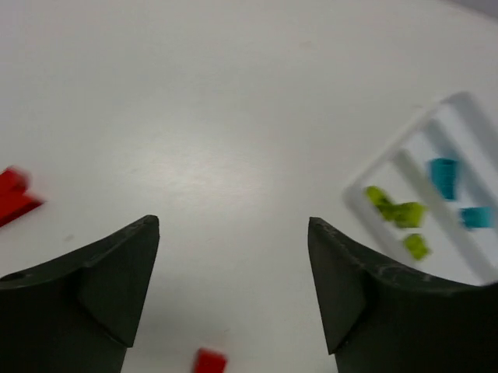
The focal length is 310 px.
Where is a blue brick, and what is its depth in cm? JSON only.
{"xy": [441, 167], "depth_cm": 45.7}
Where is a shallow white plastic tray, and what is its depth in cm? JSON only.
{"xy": [455, 131], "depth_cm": 49.6}
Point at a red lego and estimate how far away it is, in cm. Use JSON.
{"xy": [210, 361], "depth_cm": 34.1}
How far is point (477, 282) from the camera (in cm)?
46.7
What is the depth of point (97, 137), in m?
0.357
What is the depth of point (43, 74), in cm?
35.1
